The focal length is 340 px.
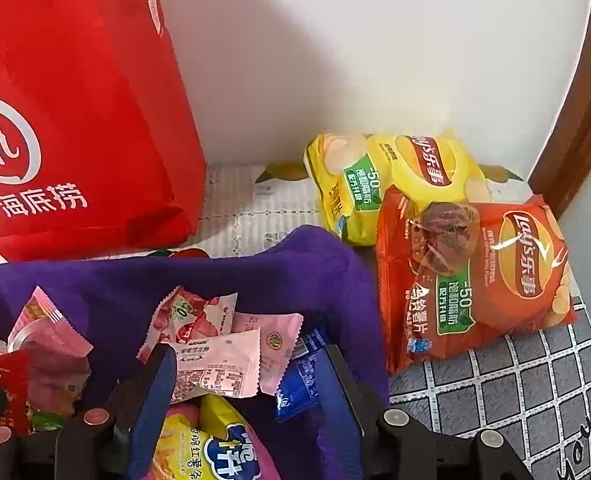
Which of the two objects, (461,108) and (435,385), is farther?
(461,108)

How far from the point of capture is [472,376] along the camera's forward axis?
215mm

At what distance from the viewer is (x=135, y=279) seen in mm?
234

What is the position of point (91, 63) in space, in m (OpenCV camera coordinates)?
(-0.099, -0.093, 0.132)

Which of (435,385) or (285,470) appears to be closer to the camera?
(285,470)

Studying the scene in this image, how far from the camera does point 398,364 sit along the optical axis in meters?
0.204

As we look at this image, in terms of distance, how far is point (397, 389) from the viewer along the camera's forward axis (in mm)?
211

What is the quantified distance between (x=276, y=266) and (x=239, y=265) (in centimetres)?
2.6

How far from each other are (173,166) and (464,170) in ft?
0.812

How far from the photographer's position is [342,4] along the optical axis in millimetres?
233

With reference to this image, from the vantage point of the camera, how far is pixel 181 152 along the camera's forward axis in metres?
0.248

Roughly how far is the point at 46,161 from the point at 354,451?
22.9cm

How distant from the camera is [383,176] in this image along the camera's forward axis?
0.257 metres

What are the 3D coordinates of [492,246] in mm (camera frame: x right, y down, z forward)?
(139, 2, 208)

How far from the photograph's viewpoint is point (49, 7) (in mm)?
98

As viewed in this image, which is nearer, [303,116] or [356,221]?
[356,221]

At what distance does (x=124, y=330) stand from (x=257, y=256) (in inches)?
4.70

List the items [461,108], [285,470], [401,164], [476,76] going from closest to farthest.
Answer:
[285,470] < [401,164] < [476,76] < [461,108]

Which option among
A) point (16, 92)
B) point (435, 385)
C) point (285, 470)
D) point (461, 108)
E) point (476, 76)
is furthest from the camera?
point (461, 108)

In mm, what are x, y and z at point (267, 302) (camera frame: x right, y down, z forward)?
(-19, 43, 232)

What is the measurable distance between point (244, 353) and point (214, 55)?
0.242 m

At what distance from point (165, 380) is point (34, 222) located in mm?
224

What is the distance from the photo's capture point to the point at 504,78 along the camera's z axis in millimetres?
294
